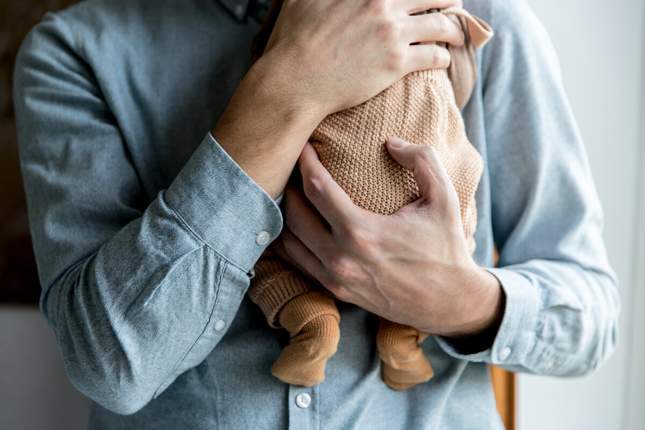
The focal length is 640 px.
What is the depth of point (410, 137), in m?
0.52
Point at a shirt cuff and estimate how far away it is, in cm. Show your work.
Pixel: (225, 205)
Edge pixels: (189, 160), (262, 251)
Size in the image = √((262 - 189)² + (251 - 160)²) = 117 px
Physical size ≈ 9.2 cm
Depth = focal length · physical size / size in the image = 640 · 9.2 / 117 = 50.3 cm
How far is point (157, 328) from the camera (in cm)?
51.0
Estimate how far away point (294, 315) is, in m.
0.53
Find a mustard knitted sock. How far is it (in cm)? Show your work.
Pixel: (307, 338)
Edge pixels: (296, 384), (319, 291)
Size in the image = √((319 - 296)² + (384 - 291)²) = 96 px
Physical size ≈ 7.9 cm
Depth = focal length · physical size / size in the image = 640 · 7.9 / 96 = 52.7 cm
